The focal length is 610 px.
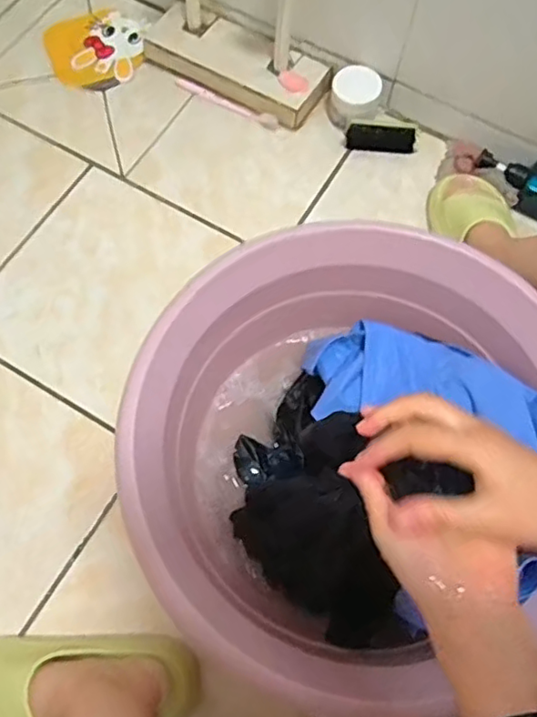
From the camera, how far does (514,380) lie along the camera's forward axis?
2.084 feet

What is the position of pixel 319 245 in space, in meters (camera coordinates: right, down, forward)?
(0.054, -0.120, 0.647)

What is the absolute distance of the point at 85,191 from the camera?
859mm

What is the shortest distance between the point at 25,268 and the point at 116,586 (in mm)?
424

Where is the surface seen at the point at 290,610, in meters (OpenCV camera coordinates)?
(0.023, 0.265, 0.646)

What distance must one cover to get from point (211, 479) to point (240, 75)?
24.04 inches

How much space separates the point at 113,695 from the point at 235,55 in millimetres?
848

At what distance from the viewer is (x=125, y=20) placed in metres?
0.997

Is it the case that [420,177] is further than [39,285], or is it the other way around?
[420,177]

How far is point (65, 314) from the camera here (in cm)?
78.9

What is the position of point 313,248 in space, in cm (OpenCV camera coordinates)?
(4.8, -11.6, 64.8)

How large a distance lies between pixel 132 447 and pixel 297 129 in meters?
0.578

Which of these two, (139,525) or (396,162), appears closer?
(139,525)

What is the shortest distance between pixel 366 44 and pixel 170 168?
1.075 ft

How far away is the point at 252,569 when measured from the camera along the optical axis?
2.185ft

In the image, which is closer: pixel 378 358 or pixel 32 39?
pixel 378 358

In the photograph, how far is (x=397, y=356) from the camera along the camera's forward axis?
0.667 m

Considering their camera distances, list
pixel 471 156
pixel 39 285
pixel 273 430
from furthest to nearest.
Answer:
pixel 471 156 → pixel 39 285 → pixel 273 430

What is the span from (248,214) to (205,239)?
0.243ft

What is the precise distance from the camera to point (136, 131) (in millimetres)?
912

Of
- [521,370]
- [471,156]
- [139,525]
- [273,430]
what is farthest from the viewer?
[471,156]

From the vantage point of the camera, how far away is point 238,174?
2.899ft

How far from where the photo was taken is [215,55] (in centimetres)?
92.4
